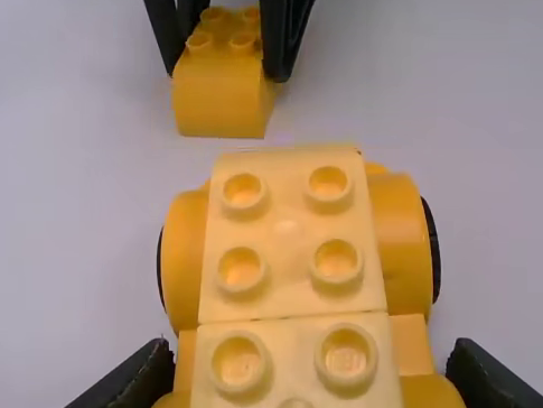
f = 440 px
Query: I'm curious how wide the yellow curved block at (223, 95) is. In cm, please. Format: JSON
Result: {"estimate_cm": 3.1}
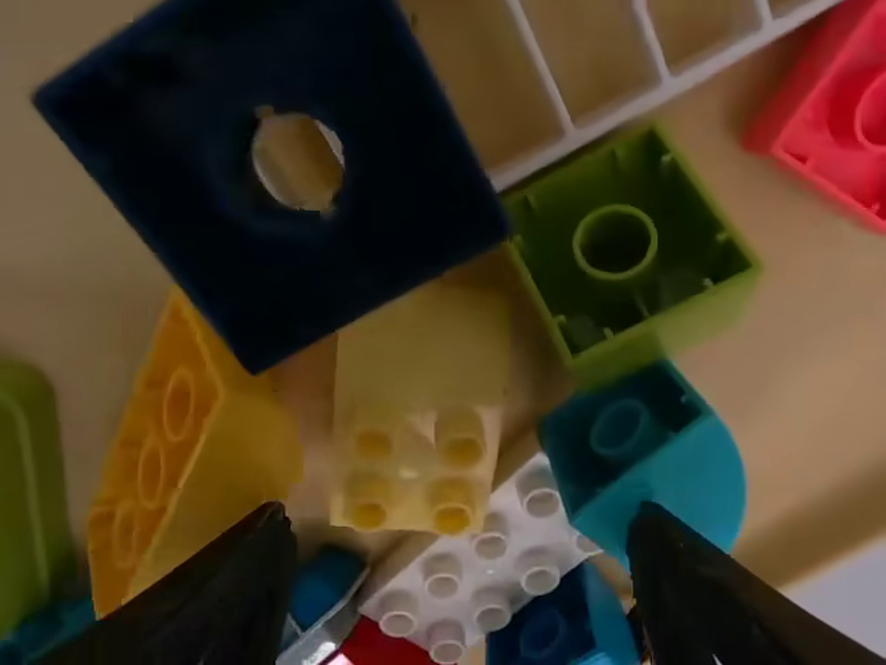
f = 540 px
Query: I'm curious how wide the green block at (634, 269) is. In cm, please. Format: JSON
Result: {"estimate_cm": 3.2}
